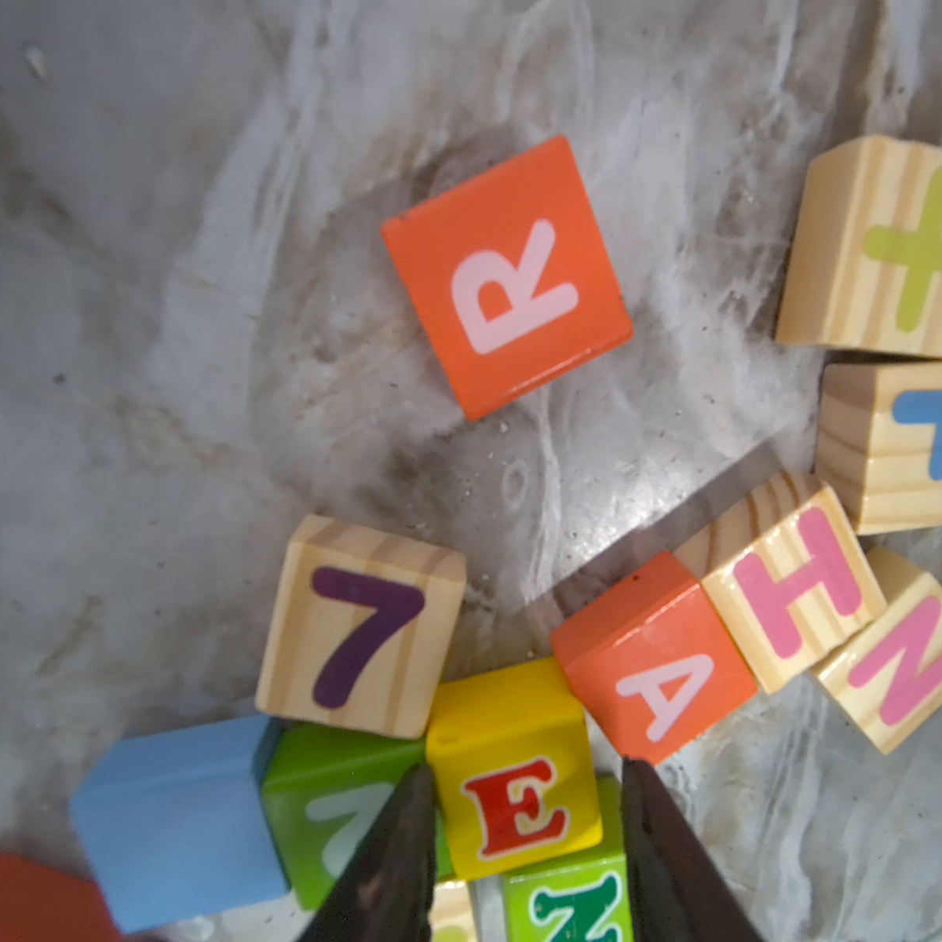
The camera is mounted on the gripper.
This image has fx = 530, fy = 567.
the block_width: 2.9 cm
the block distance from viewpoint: 9.9 cm
